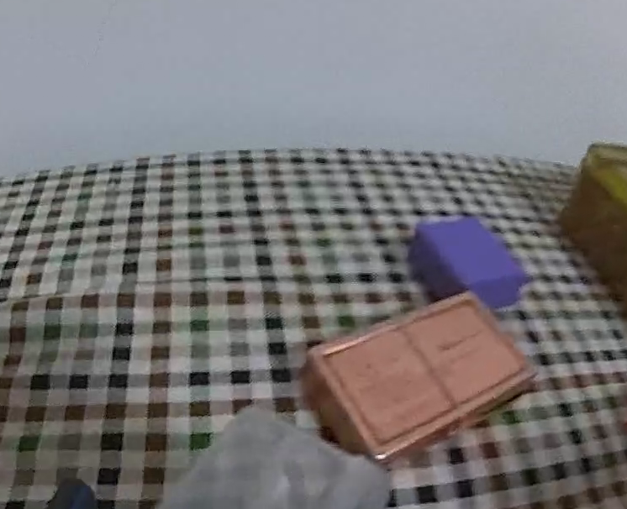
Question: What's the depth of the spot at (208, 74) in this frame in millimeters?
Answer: 262 millimeters

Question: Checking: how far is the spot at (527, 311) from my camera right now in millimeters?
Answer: 216 millimeters

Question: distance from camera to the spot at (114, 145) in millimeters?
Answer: 270 millimeters

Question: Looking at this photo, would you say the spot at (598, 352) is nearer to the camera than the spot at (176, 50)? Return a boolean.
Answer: true

